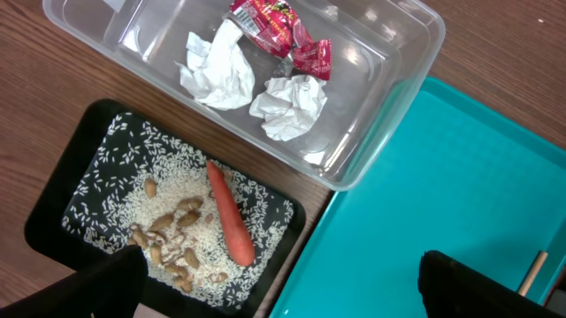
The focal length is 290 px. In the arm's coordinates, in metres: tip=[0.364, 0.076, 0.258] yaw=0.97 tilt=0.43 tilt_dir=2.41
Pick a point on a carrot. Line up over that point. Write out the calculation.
Carrot: pixel (239, 239)
Spot straight below the gripper: (270, 181)
Error right in the picture ~ -0.036 m
Error up in the picture ~ -0.065 m
Picture right, in the arm's axes = (cos(yaw), sin(yaw)) = (cos(0.97), sin(0.97)) = (0.565, 0.825)
Picture up, in the arm's axes = (-sin(yaw), cos(yaw)) = (-0.825, 0.565)
Move = error right * picture right + error up * picture up = -0.036 * (0.565, 0.825) + (-0.065) * (-0.825, 0.565) = (0.033, -0.066) m
New position = tip + move = (0.364, 0.076) + (0.033, -0.066) = (0.397, 0.010) m
Distance to move = sqrt(0.033**2 + (-0.066)**2) = 0.074 m
Lined up before moving (within 0.02 m)? 0.074 >= 0.02, so no
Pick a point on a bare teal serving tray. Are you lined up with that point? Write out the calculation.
Bare teal serving tray: pixel (458, 194)
Spot straight below the gripper: (270, 181)
Error right in the picture ~ 0.242 m
Error up in the picture ~ -0.016 m
Picture right, in the arm's axes = (cos(yaw), sin(yaw)) = (cos(0.97), sin(0.97)) = (0.565, 0.825)
Picture up, in the arm's axes = (-sin(yaw), cos(yaw)) = (-0.825, 0.565)
Move = error right * picture right + error up * picture up = 0.242 * (0.565, 0.825) + (-0.016) * (-0.825, 0.565) = (0.150, 0.191) m
New position = tip + move = (0.364, 0.076) + (0.150, 0.191) = (0.514, 0.267) m
Distance to move = sqrt(0.150**2 + 0.191**2) = 0.243 m
Lined up (within 0.02 m)? 0.243 >= 0.02, so no
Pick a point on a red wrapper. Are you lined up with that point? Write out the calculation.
Red wrapper: pixel (266, 18)
Spot straight below the gripper: (270, 181)
Error right in the picture ~ -0.007 m
Error up in the picture ~ 0.184 m
Picture right, in the arm's axes = (cos(yaw), sin(yaw)) = (cos(0.97), sin(0.97)) = (0.565, 0.825)
Picture up, in the arm's axes = (-sin(yaw), cos(yaw)) = (-0.825, 0.565)
Move = error right * picture right + error up * picture up = -0.007 * (0.565, 0.825) + 0.184 * (-0.825, 0.565) = (-0.156, 0.098) m
New position = tip + move = (0.364, 0.076) + (-0.156, 0.098) = (0.208, 0.174) m
Distance to move = sqrt((-0.156)**2 + 0.098**2) = 0.184 m
Lined up (within 0.02 m)? 0.184 >= 0.02, so no
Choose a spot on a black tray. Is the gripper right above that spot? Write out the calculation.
Black tray: pixel (57, 244)
Spot straight below the gripper: (270, 181)
Error right in the picture ~ -0.257 m
Error up in the picture ~ -0.078 m
Picture right, in the arm's axes = (cos(yaw), sin(yaw)) = (cos(0.97), sin(0.97)) = (0.565, 0.825)
Picture up, in the arm's axes = (-sin(yaw), cos(yaw)) = (-0.825, 0.565)
Move = error right * picture right + error up * picture up = -0.257 * (0.565, 0.825) + (-0.078) * (-0.825, 0.565) = (-0.081, -0.256) m
New position = tip + move = (0.364, 0.076) + (-0.081, -0.256) = (0.283, -0.180) m
Distance to move = sqrt((-0.081)**2 + (-0.256)**2) = 0.269 m
Lined up (within 0.02 m)? 0.269 >= 0.02, so no
